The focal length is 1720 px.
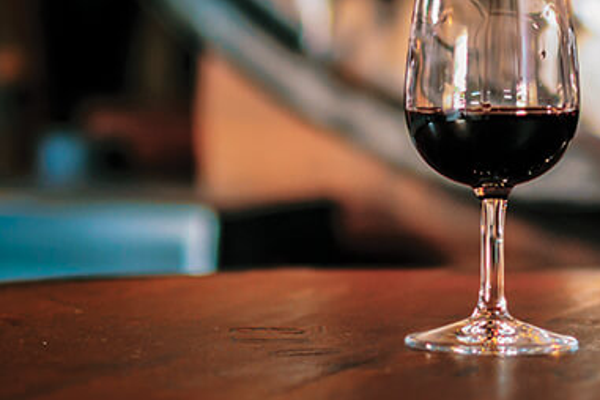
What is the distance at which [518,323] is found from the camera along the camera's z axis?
33.9 inches

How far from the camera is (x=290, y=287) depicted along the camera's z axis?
107 centimetres

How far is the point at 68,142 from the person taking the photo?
225 cm

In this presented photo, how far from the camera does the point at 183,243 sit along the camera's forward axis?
5.79 feet

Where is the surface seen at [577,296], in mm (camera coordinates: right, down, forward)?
(168, 58, 1043)

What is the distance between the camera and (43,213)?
6.07 ft

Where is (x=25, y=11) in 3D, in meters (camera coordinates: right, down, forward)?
(-0.59, -0.41, 3.72)

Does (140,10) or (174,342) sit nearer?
(174,342)

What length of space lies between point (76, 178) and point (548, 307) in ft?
4.16

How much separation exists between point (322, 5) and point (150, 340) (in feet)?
3.35

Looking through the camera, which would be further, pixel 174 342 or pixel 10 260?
pixel 10 260

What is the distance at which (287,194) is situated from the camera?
1.94 metres

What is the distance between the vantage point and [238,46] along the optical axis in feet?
5.93

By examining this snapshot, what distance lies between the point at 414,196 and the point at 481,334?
1.05 metres

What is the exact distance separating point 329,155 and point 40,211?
0.33 meters

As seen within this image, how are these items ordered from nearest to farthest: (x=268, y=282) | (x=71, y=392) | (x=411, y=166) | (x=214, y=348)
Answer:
(x=71, y=392) → (x=214, y=348) → (x=268, y=282) → (x=411, y=166)

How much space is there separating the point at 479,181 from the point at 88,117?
2.58 meters

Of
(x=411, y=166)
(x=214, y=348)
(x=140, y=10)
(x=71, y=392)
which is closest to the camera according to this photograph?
(x=71, y=392)

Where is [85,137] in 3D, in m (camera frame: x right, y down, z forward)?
(-0.29, -0.09, 2.37)

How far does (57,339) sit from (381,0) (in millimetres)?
1016

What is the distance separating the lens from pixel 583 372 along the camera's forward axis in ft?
2.47

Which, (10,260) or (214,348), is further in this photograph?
(10,260)

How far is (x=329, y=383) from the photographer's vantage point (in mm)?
720
